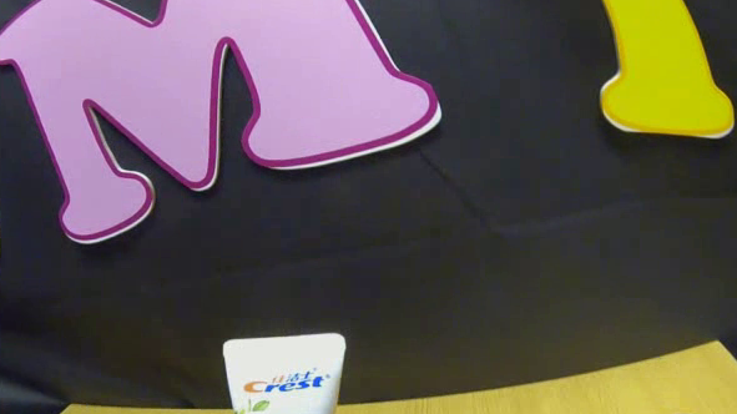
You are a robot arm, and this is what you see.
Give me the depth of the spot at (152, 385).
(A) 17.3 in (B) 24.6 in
(A)
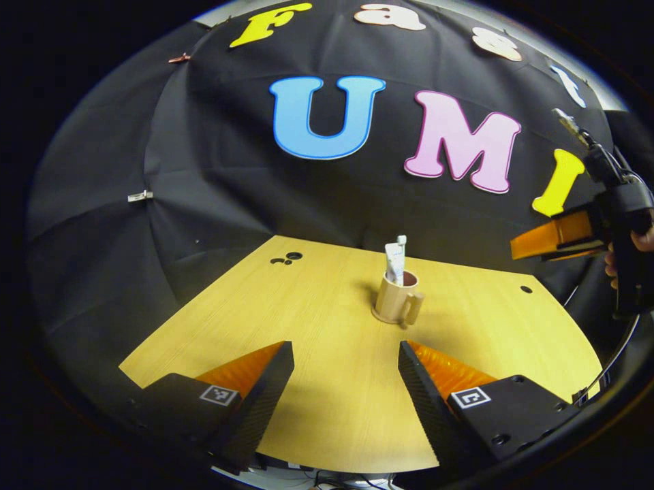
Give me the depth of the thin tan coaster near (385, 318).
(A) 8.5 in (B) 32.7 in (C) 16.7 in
(C)
